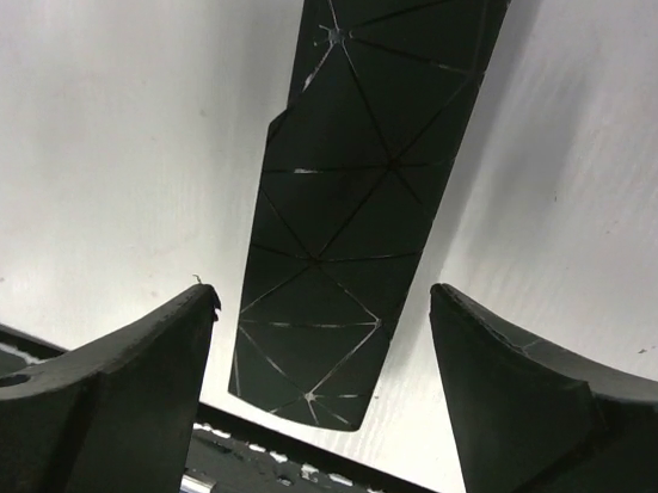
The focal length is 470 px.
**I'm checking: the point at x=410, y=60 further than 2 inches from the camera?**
yes

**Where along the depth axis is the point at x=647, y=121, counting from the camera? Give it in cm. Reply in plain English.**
The point at x=647, y=121 sits 13.8 centimeters from the camera.

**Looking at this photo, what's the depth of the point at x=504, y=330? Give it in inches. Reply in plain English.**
The point at x=504, y=330 has a depth from the camera of 4.1 inches.

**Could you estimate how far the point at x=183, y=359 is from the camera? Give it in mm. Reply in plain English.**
The distance between the lens and the point at x=183, y=359 is 118 millimeters.

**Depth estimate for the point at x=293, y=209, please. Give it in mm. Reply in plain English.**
The point at x=293, y=209 is at a depth of 145 millimeters.

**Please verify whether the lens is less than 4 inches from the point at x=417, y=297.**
no

